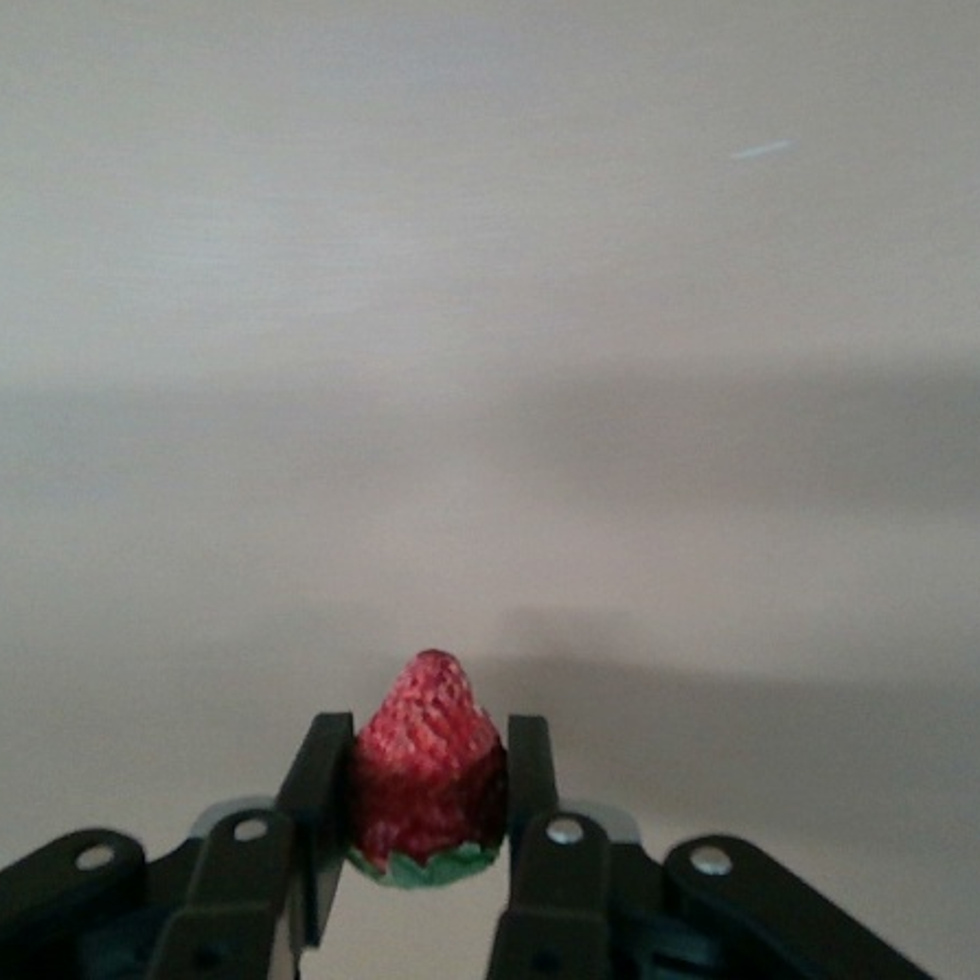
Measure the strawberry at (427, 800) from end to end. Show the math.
True span: about 3.7 cm
Edge pixels: (427, 652), (427, 884)
Span in the image = 884 - 652 = 232 px
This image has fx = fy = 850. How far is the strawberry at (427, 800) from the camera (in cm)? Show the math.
Depth = focal length * true span / span in the image = 850 * 3.7 / 232 = 13.6 cm
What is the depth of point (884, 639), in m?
0.181
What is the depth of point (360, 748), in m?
0.142
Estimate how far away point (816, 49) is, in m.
0.164
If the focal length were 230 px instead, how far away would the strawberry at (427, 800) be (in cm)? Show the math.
Depth = focal length * true span / span in the image = 230 * 3.7 / 232 = 3.7 cm
